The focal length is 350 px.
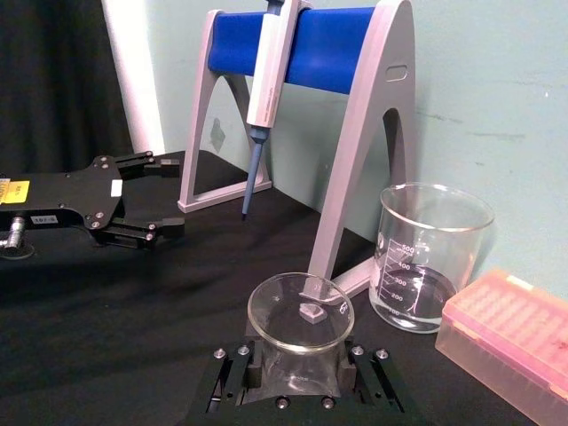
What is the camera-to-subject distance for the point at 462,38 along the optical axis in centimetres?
30.9

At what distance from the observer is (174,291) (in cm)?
37.5

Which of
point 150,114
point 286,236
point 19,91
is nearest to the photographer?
point 286,236

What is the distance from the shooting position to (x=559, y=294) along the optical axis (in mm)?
304

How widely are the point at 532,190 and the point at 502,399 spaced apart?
6.82 inches

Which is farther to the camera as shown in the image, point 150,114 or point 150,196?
point 150,114

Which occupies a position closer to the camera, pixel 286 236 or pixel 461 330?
pixel 461 330

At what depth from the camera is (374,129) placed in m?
0.287

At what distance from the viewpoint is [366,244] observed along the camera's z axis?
1.509 ft

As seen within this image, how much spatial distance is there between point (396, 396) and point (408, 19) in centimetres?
26.1

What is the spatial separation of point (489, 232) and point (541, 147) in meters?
0.092

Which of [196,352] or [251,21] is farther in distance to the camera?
[251,21]

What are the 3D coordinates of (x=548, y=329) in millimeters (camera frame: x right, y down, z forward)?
(205, 90, 265)

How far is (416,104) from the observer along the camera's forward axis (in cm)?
36.2

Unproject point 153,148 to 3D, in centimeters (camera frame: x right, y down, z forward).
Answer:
(-38.5, -19.3, 104.4)

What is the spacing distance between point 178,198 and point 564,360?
508mm

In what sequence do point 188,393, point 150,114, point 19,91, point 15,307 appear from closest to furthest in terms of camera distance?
point 188,393, point 15,307, point 19,91, point 150,114

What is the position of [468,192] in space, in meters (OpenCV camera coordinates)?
(0.185, -0.021, 0.344)

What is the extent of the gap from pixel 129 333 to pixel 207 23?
0.388 meters

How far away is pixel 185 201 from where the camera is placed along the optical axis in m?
0.528

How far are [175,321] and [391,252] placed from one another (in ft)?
0.700

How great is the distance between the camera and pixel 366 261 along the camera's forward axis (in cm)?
40.1

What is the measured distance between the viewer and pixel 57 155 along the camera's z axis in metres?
0.861
